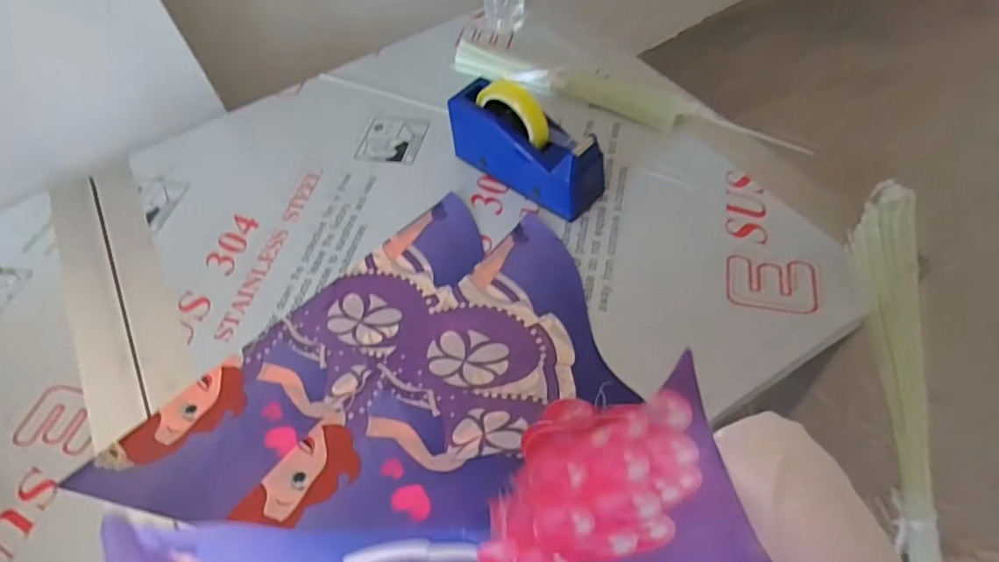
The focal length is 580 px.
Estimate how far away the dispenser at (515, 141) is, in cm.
73.1
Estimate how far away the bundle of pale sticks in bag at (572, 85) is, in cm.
87.5
